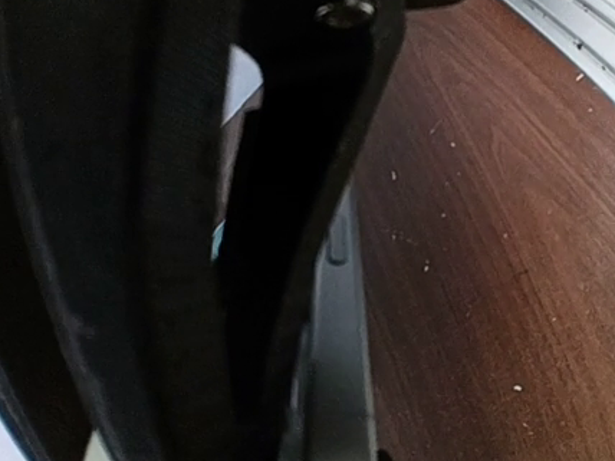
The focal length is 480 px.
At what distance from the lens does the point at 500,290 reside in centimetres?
30.5

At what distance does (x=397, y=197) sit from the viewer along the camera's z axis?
41.6cm

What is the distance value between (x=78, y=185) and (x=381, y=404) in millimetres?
347

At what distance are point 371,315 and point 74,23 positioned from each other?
0.376 meters

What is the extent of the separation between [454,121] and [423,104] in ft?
0.165

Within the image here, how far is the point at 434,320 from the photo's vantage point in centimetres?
33.8

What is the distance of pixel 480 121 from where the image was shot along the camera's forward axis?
37.2 centimetres

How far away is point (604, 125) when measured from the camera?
0.927 ft

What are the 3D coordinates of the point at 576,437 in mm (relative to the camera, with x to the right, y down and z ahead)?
(151, 118, 227)

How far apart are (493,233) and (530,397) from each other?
0.120m

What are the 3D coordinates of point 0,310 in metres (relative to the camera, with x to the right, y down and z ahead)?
(-0.029, 0.008, 0.039)

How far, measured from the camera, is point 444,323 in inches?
12.97

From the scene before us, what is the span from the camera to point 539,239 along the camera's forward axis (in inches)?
11.65

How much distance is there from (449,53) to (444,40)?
0.073ft

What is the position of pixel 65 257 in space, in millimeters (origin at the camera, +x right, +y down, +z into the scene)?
(-18, 2, 33)

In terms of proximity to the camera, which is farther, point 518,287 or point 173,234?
point 518,287

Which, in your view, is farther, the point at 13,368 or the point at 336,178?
the point at 336,178

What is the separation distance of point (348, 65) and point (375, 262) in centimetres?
35.1

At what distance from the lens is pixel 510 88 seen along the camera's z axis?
0.360 m

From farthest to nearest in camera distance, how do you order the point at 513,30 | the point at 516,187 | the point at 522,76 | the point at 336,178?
the point at 513,30 > the point at 522,76 > the point at 516,187 > the point at 336,178

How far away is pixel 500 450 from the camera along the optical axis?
10.24 inches

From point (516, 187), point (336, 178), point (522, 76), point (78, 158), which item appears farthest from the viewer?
point (522, 76)

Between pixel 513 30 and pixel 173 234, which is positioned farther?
pixel 513 30
